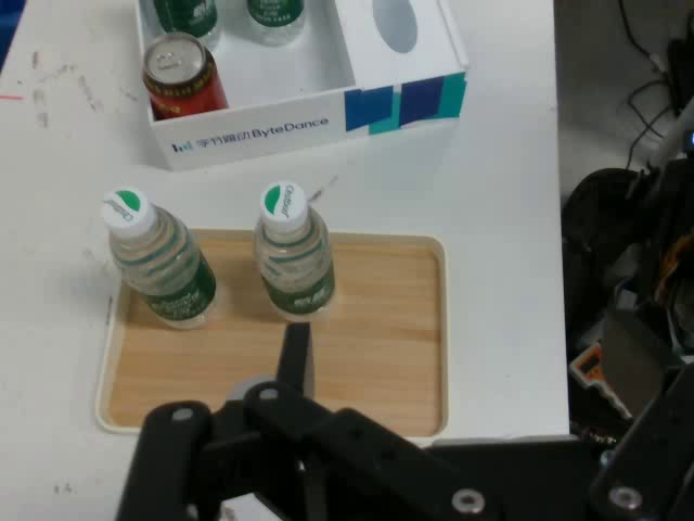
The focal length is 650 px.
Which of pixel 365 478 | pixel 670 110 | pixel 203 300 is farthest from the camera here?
pixel 670 110

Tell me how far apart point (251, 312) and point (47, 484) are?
0.215 meters

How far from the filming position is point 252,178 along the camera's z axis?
65.9 centimetres

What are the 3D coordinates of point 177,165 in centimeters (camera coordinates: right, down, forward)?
(-16.8, -9.3, 64.9)

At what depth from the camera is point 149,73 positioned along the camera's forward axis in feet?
1.857

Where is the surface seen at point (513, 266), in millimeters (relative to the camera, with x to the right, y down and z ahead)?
(156, 7, 618)

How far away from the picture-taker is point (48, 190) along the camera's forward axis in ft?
2.139

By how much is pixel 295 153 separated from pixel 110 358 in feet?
0.870

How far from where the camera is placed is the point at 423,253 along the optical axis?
0.622m

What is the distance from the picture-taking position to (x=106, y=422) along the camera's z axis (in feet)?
1.816

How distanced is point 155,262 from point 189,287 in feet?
0.172

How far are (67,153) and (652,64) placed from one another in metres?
1.228

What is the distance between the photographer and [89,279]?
61.5cm

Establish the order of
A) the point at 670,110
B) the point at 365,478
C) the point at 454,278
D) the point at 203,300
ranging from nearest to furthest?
the point at 365,478 → the point at 203,300 → the point at 454,278 → the point at 670,110

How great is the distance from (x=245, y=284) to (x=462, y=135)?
27.1cm

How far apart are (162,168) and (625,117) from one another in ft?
3.431

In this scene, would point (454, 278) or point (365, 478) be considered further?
point (454, 278)

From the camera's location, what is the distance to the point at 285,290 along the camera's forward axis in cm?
50.4

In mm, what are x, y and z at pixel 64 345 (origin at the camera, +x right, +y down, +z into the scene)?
(-252, 77, 589)

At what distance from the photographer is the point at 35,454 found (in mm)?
550

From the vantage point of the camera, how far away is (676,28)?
144.4 centimetres

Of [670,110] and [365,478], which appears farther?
[670,110]

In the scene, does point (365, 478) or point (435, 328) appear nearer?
point (365, 478)
